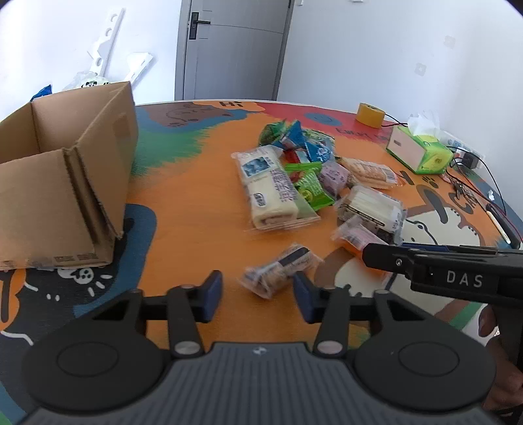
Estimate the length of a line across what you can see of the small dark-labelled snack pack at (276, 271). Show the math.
Physical span ~ 5.1 cm
Edge pixels: (249, 290), (309, 249)
Span in pixels = sqrt((309 - 249)**2 + (290 - 249)**2) = 73 px
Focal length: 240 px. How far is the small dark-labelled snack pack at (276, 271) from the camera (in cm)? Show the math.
Distance = focal length * physical span / span in pixels = 240 * 5.1 / 73 = 16.8 cm
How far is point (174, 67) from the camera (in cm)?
153.0
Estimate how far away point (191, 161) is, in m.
0.298
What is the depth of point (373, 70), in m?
0.953
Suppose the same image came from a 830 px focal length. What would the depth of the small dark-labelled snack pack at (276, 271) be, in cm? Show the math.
Distance = focal length * physical span / span in pixels = 830 * 5.1 / 73 = 58.0 cm
